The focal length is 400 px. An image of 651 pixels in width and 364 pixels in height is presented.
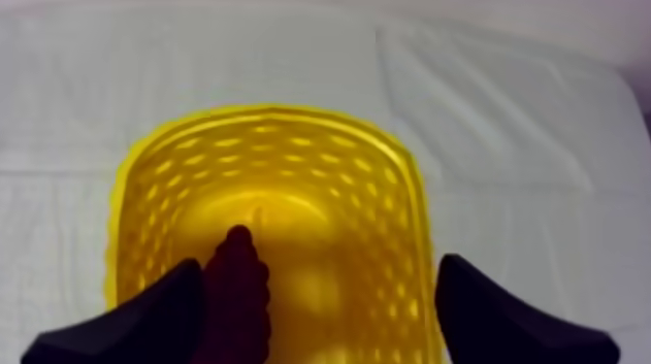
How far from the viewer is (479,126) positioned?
1.305 feet

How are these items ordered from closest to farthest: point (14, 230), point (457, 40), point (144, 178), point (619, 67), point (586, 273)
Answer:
point (144, 178) < point (14, 230) < point (586, 273) < point (457, 40) < point (619, 67)

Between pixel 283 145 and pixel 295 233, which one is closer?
pixel 283 145

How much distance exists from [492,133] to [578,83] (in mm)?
209

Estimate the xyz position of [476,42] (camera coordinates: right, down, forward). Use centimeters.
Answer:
(18.2, -16.9, 44.1)

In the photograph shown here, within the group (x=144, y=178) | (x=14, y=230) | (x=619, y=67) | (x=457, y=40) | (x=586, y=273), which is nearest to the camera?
(x=144, y=178)

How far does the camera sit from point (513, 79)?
0.44 meters

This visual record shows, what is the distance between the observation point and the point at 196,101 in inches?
13.49

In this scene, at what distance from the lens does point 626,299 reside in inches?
14.39

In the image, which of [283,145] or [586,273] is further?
[586,273]

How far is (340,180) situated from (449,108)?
174 mm

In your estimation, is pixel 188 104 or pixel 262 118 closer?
pixel 262 118

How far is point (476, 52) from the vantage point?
1.431 feet

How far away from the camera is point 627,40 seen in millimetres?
460

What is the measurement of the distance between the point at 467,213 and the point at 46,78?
43.4 cm

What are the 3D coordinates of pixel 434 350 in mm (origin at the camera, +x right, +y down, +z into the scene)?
(63, 97, 211)

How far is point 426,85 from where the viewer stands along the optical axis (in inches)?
15.79

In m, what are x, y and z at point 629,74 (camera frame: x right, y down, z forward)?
(0.533, -0.189, 0.536)

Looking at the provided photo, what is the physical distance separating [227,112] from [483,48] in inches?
13.63

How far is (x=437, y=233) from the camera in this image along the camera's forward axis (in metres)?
0.35

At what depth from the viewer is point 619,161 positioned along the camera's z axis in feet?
1.44

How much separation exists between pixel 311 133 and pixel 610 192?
404 mm

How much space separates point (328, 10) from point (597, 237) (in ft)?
1.32
